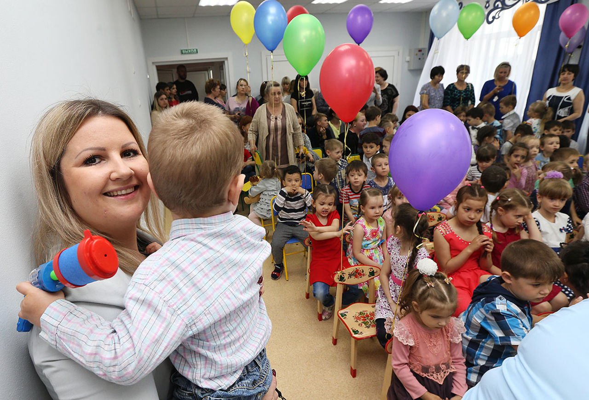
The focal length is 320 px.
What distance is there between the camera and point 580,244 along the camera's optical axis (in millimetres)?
2025

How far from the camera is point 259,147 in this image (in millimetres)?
4270

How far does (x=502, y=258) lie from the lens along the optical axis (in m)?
1.68

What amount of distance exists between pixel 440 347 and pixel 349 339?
3.22 ft

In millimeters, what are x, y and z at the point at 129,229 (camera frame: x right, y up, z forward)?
(-429, -77, 846)

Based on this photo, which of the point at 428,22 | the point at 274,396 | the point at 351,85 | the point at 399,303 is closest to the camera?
the point at 274,396

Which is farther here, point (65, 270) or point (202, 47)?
point (202, 47)

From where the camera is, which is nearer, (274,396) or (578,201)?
(274,396)

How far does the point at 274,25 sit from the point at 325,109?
2727 mm

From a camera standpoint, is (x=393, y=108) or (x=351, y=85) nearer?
(x=351, y=85)

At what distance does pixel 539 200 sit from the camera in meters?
2.67

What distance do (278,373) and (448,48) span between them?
868 centimetres

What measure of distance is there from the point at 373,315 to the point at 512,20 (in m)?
5.59

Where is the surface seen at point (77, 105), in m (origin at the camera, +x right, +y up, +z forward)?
(-0.50, 0.22, 0.75)

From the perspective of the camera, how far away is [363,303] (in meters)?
2.41

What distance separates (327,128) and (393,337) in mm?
3852

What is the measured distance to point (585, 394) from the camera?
0.52 m

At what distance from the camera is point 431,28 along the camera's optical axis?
5566 millimetres

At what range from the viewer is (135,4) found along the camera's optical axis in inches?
221

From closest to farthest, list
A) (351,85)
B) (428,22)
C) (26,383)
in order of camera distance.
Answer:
(26,383)
(351,85)
(428,22)

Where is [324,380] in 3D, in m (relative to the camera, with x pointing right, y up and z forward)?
(0.20, -1.22, 2.20)

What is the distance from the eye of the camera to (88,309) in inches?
24.6

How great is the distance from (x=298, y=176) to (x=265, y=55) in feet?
18.4
